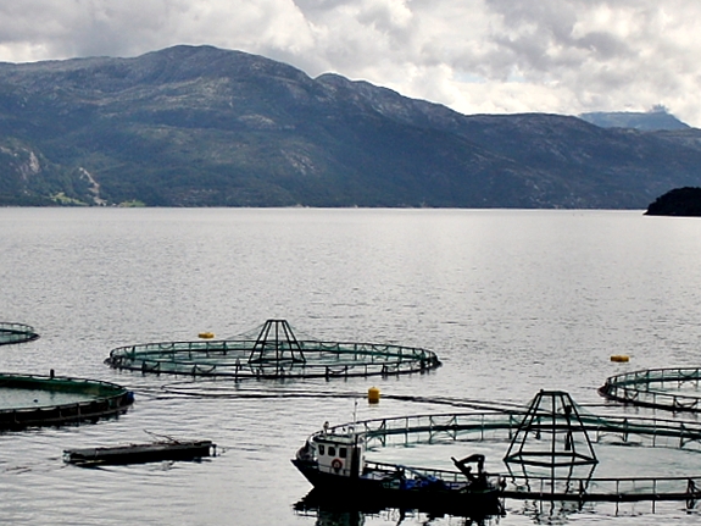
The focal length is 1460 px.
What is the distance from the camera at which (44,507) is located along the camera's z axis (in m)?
77.8

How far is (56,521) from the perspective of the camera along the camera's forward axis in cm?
7524

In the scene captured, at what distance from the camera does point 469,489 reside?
81.7 metres

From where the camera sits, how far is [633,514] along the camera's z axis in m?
83.1

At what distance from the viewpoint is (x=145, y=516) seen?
77.5 metres

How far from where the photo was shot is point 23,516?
75905 mm
